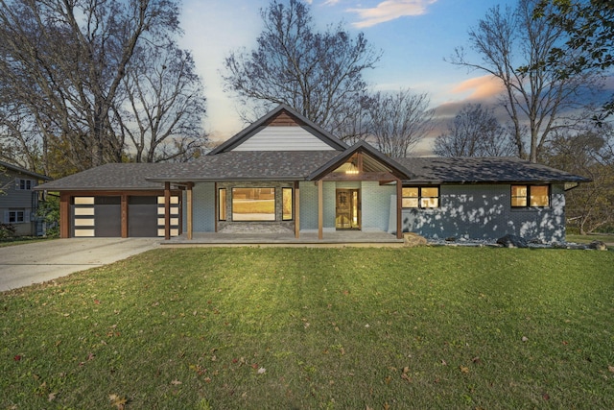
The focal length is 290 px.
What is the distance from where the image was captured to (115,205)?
15.4 meters

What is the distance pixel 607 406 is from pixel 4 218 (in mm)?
29619

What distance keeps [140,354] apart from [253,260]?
18.1 feet

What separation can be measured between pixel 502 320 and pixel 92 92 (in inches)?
1154

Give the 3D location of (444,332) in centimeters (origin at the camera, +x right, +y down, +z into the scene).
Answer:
(210, 194, 445)

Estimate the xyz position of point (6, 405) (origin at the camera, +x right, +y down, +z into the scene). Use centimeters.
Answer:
(-301, 201, 292)

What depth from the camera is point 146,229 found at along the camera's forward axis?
15.4 meters

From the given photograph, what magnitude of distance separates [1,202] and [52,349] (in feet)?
78.8

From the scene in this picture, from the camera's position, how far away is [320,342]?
4.20 metres

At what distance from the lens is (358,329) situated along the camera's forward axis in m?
4.56

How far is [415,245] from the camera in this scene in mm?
12242

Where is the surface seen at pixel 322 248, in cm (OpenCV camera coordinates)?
(62, 168, 1134)

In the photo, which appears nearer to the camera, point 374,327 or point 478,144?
point 374,327

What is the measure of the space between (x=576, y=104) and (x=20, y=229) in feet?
134

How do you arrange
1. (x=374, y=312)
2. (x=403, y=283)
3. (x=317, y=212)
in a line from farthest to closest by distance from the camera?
(x=317, y=212), (x=403, y=283), (x=374, y=312)

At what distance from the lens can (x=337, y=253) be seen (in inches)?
405

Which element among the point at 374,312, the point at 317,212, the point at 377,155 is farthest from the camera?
the point at 317,212

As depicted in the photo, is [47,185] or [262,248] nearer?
[262,248]

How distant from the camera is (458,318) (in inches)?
196

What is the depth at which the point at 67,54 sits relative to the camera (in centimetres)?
2180

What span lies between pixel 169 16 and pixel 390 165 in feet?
76.4

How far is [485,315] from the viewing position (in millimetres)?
5082

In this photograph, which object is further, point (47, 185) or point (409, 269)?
point (47, 185)
